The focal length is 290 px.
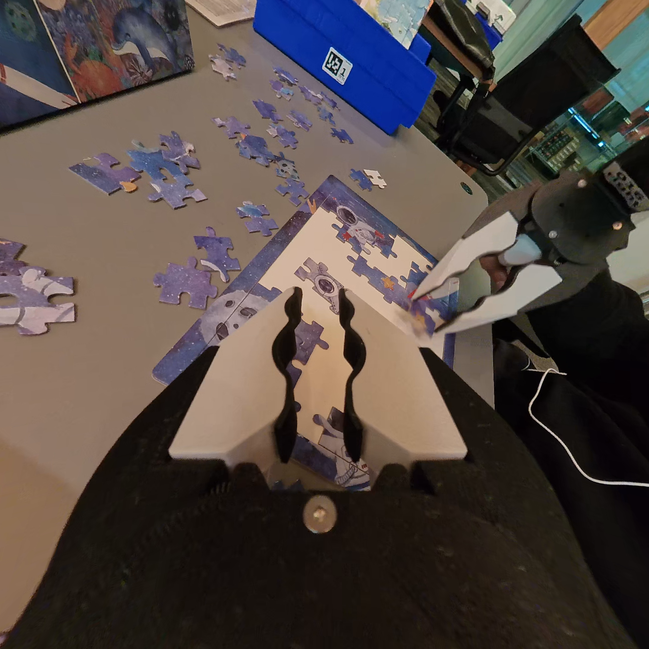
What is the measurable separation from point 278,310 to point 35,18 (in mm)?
246

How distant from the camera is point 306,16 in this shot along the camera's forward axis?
395 millimetres

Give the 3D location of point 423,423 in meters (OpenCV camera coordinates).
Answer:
(0.024, 0.024, 0.071)

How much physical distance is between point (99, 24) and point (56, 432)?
280mm

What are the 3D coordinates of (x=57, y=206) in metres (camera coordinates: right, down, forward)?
(-0.161, -0.072, 0.171)

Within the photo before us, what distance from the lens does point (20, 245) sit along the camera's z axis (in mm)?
153

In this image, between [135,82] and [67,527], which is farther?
[135,82]

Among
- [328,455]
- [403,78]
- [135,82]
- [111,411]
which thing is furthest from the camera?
[403,78]

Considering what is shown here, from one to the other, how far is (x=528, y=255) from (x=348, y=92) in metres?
0.410

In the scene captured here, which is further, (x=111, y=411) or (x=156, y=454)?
(x=111, y=411)

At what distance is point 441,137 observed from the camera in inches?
68.14

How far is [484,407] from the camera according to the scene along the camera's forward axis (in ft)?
0.246

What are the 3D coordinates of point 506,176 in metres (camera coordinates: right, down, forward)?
(2.494, -2.040, 3.866)

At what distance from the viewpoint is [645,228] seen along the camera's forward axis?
2.208 m

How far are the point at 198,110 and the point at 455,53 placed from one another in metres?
1.532

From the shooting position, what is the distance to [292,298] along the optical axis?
127 millimetres

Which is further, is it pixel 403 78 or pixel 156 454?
pixel 403 78

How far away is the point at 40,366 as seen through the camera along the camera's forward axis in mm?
136

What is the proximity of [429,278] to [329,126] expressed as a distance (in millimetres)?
299

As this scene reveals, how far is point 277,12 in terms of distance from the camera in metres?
0.398

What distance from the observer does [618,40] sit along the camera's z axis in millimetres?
3933

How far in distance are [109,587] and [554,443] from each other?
0.355 metres

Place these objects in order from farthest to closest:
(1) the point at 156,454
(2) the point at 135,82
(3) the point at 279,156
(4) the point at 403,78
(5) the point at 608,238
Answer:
(4) the point at 403,78 → (3) the point at 279,156 → (2) the point at 135,82 → (5) the point at 608,238 → (1) the point at 156,454
